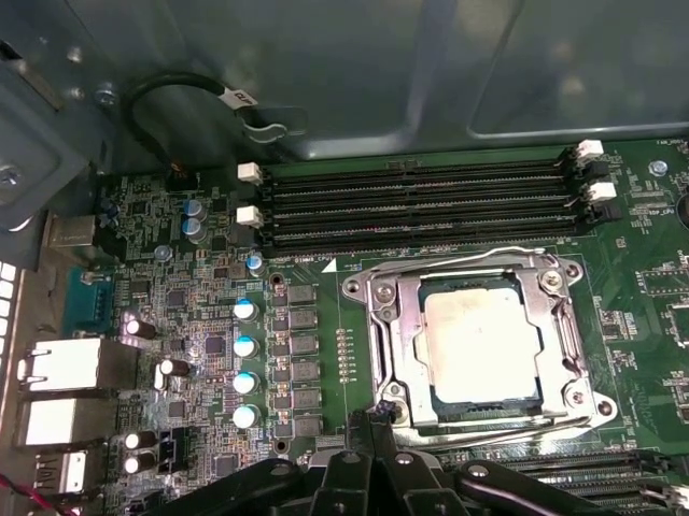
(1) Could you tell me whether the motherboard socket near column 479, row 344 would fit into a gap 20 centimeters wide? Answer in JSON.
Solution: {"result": true}
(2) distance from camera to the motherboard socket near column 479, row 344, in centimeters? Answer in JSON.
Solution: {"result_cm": 16.8}
